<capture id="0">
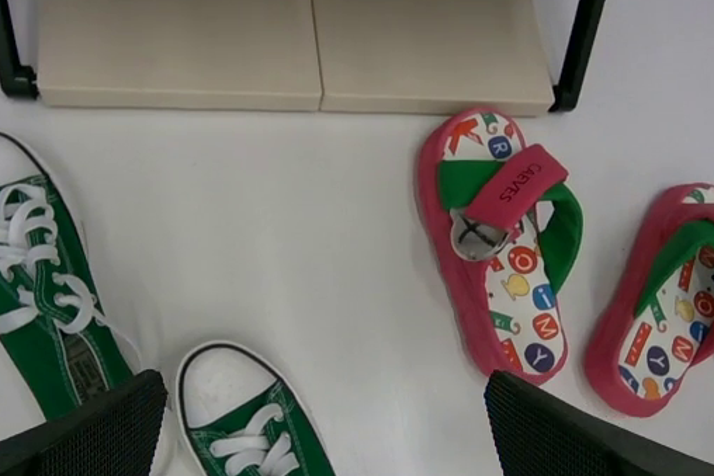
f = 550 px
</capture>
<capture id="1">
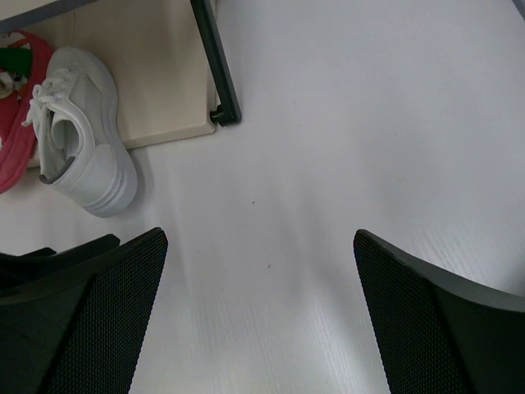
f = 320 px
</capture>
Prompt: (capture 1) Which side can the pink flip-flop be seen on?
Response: left

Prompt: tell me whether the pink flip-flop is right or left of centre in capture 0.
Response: right

